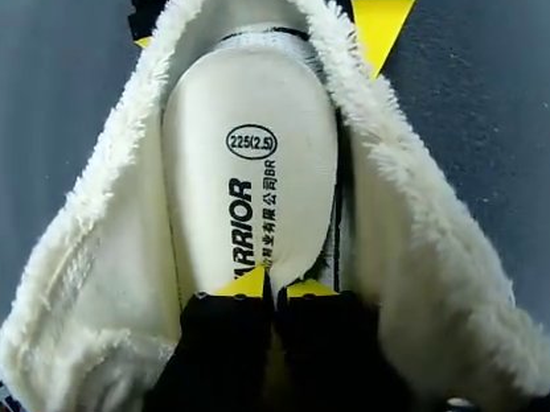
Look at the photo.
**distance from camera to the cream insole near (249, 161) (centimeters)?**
8.1

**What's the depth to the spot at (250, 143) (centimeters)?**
7.9

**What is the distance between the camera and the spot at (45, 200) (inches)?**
5.9

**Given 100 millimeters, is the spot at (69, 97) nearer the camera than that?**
nope

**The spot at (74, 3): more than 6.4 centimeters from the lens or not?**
yep

